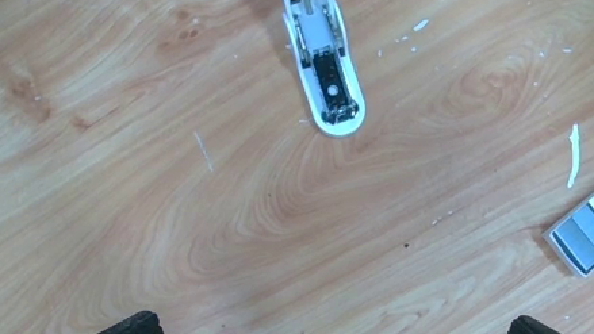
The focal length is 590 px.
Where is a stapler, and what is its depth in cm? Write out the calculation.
Pixel: (314, 22)
Edge pixels: (289, 33), (342, 19)
Size in the image = sqrt((342 - 289)**2 + (33 - 19)**2) = 55 px
Physical size ~ 2.7 cm
Depth = focal length * physical size / size in the image = 590 * 2.7 / 55 = 29.0 cm
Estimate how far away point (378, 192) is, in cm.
30.8
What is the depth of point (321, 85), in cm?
29.2
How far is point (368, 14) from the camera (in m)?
0.308
